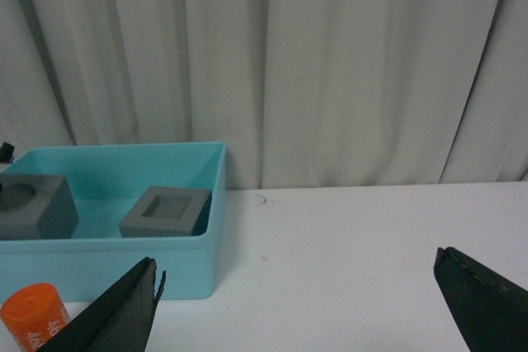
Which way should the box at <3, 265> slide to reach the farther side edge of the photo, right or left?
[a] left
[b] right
b
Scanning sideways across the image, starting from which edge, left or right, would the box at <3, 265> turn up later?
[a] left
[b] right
b
